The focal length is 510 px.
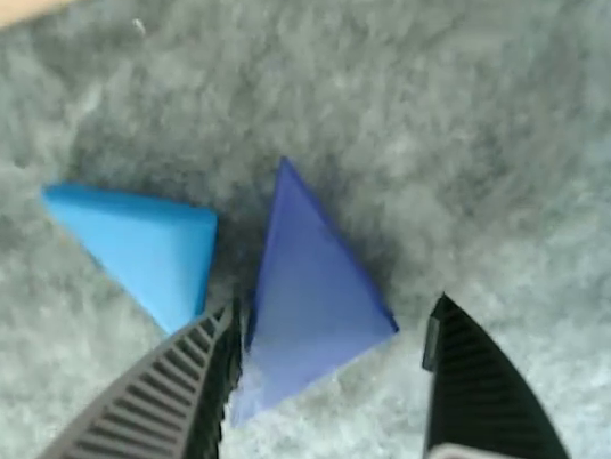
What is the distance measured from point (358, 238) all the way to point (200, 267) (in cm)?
3.9

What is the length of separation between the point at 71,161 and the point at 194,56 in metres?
0.036

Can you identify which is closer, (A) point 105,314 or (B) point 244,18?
(B) point 244,18

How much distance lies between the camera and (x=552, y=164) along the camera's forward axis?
121 mm

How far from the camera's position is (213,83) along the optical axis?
10.9 centimetres

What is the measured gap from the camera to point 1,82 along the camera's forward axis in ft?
0.347

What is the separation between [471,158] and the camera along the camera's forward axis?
11.9cm

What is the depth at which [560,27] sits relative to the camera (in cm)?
10.9

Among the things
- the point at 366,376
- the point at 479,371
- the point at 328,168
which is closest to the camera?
the point at 479,371

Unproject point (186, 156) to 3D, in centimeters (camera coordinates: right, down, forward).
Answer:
(-2.7, -1.6, 11.5)

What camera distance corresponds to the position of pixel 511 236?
12.8 cm

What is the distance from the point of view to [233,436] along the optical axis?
148mm

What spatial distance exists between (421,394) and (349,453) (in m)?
0.030

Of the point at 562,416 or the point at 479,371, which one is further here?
the point at 562,416

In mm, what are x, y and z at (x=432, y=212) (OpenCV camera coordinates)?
(30, -4, 124)

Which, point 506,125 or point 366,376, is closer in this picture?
point 506,125

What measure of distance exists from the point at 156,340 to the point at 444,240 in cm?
7.8

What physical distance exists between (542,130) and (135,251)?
0.095 m

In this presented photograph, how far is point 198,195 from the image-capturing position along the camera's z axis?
119mm

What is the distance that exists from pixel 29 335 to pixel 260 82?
0.286 feet

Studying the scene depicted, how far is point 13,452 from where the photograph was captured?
0.478 feet

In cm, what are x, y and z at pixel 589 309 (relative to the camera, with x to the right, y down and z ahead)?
(7.6, 2.1, 13.8)

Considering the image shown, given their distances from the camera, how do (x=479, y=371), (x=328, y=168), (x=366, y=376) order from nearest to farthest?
(x=479, y=371) → (x=328, y=168) → (x=366, y=376)
